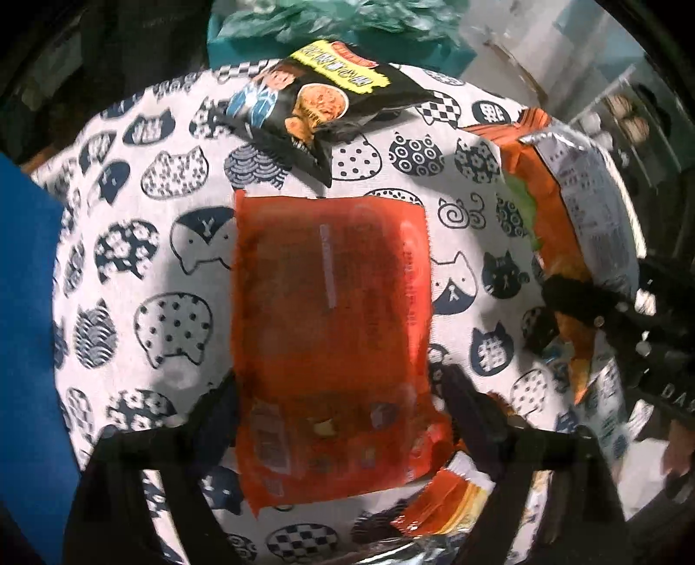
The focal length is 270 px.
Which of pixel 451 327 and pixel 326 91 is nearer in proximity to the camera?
pixel 326 91

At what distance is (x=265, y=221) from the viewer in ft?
0.34

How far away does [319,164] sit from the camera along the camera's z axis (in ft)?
0.38

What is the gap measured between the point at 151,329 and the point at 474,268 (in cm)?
18.6

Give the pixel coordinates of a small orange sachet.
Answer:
[438, 504]

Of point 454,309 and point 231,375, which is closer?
point 231,375

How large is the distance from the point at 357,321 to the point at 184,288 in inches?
3.31

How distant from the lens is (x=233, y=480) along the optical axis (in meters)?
0.10

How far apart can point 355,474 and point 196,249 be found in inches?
5.00

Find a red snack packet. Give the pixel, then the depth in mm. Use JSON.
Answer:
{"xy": [330, 326], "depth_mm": 103}

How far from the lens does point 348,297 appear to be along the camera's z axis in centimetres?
10.5

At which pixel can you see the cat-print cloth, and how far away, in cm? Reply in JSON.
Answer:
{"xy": [173, 270], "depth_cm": 11.2}

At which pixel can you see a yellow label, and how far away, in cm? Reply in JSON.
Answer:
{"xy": [339, 67], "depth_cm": 10.2}

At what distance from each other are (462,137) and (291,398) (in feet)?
0.66

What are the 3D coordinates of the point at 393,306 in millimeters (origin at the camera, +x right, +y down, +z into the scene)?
(19, 5, 106)

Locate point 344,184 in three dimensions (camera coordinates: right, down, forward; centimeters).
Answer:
(-0.1, -6.2, 14.4)

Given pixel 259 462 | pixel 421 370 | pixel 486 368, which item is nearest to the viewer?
pixel 259 462

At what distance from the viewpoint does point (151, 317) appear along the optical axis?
0.10 meters

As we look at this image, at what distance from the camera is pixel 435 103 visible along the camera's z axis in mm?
155

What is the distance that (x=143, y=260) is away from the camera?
0.349 feet

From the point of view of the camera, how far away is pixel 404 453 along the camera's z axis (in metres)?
0.10
